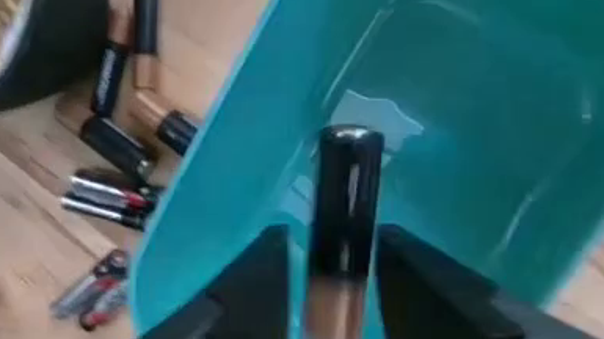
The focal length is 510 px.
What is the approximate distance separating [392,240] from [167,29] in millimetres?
155

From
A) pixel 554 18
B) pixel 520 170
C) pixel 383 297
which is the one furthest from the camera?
pixel 520 170

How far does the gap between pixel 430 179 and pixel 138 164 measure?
117 mm

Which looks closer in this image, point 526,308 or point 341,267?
point 526,308

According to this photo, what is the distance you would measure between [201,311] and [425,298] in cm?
3.3

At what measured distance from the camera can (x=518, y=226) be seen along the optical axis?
177 mm

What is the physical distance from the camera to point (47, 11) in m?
0.168

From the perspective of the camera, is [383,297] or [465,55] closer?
[383,297]

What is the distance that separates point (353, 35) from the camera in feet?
0.596

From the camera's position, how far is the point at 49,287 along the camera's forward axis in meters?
0.238

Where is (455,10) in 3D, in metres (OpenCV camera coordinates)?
(0.052, -0.054, 0.174)

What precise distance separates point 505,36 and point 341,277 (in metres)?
0.113

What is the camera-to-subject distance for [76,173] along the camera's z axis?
0.224m

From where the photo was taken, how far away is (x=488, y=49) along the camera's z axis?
17.5 centimetres

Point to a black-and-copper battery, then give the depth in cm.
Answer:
(345, 228), 10.4 cm

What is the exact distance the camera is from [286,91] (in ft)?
0.520

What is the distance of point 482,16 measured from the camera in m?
0.172

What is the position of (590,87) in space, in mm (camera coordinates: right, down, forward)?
(93, -27, 166)
